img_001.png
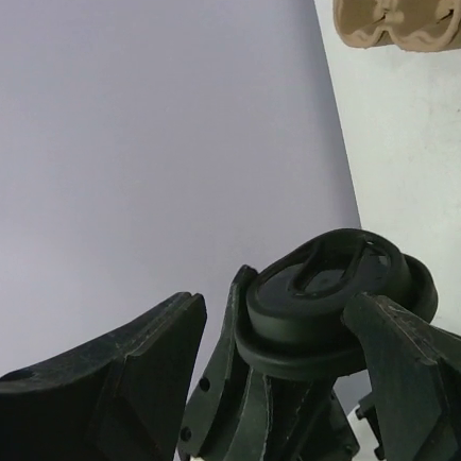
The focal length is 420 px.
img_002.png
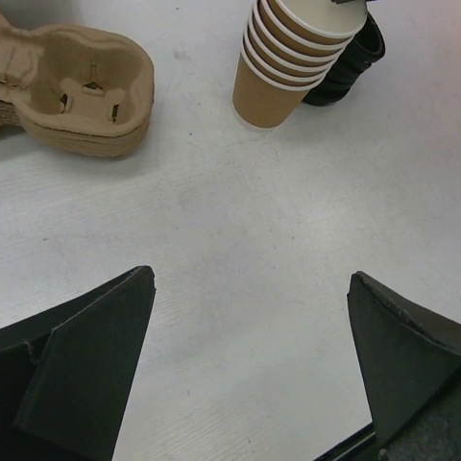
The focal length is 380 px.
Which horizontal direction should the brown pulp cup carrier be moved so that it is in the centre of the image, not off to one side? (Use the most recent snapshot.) right
